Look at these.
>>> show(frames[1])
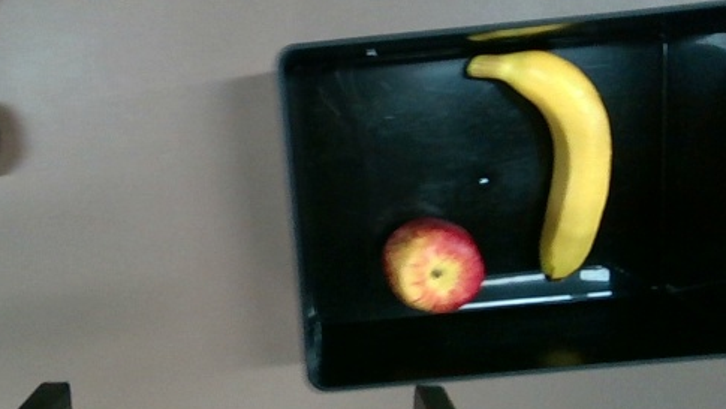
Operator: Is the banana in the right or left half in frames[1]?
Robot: Right
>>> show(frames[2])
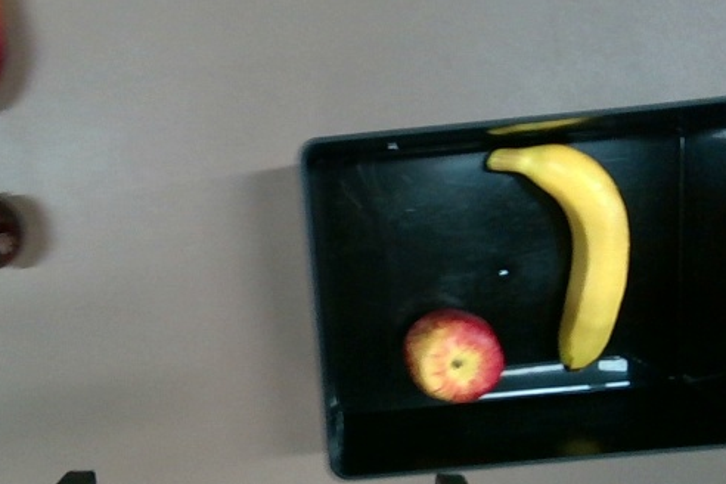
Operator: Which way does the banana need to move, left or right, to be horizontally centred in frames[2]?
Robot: Left
